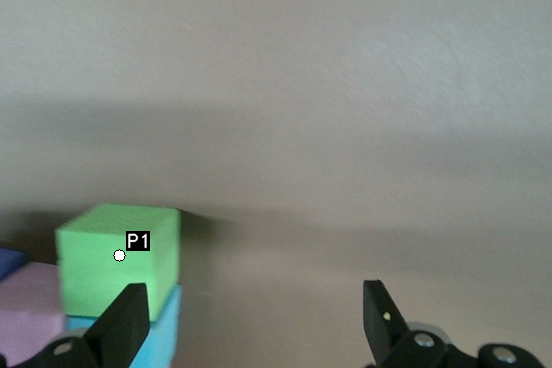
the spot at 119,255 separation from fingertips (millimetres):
110
